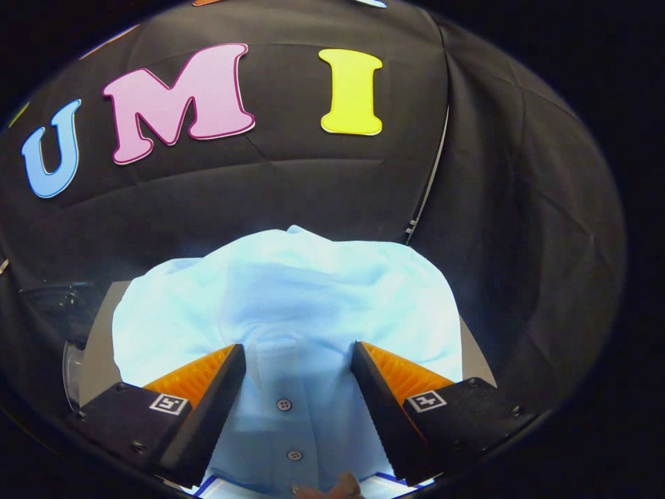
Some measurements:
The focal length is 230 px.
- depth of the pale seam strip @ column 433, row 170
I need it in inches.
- The pale seam strip @ column 433, row 170 sits about 24.8 in away.
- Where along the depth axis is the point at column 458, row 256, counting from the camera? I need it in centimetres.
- That's 65.6 cm.
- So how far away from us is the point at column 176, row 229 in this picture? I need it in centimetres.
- Looks like 49.1 cm.
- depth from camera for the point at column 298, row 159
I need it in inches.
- 19.7 in.
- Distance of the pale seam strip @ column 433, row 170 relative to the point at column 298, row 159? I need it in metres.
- About 0.425 m, straight-line.
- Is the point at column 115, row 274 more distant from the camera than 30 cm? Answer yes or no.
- Yes
